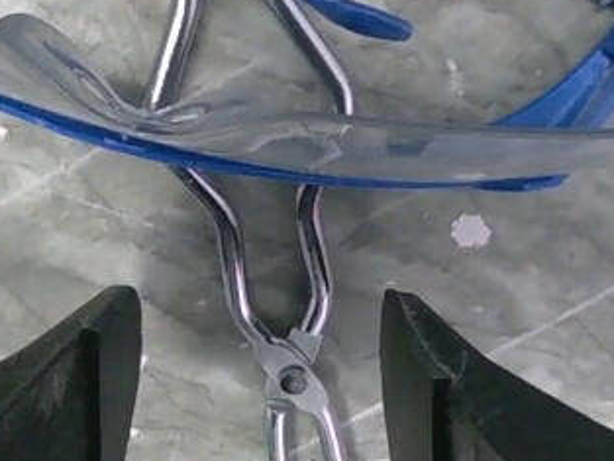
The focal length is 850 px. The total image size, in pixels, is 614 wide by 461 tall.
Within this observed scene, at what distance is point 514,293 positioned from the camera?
0.535ft

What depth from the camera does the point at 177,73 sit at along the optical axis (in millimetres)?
136

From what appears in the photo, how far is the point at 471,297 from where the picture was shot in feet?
0.534

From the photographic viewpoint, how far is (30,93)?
13.0 cm

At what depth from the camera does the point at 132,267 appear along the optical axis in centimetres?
15.5

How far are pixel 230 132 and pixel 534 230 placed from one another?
0.059m

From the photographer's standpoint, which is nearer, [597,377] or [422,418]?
[422,418]

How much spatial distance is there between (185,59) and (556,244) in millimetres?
75

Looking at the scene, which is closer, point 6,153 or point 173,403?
point 6,153

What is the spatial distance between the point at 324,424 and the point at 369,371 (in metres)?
0.015

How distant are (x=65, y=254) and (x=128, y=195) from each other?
0.017 metres

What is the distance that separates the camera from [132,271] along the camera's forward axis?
156 millimetres

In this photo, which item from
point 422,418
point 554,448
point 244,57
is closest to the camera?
point 554,448

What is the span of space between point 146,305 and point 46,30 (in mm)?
54

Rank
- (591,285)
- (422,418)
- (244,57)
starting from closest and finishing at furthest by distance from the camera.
1. (422,418)
2. (244,57)
3. (591,285)

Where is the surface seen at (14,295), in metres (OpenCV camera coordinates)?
(-0.054, 0.012, 0.157)

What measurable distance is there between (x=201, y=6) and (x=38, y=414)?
0.229 ft

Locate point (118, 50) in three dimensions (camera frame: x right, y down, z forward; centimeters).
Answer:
(-3.0, -2.9, 13.5)

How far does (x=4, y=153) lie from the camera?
0.468 ft

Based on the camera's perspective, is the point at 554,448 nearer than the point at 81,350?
Yes

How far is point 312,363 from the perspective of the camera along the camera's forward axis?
6.62 inches

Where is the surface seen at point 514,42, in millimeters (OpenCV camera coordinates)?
(34, -31, 138)

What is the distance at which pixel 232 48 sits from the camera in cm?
13.6
